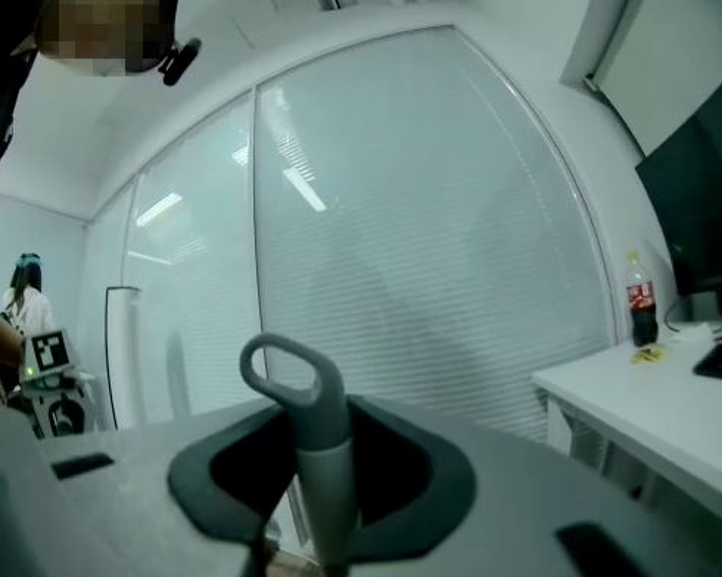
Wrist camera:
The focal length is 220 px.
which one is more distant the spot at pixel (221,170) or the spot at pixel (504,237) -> spot at pixel (221,170)
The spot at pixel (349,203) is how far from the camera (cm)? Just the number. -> 70.7
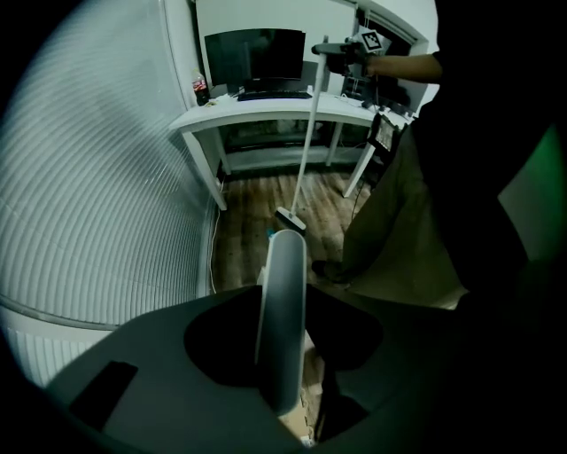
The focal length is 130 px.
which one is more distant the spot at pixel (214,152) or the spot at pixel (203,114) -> spot at pixel (214,152)
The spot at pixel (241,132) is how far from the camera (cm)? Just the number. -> 167.1
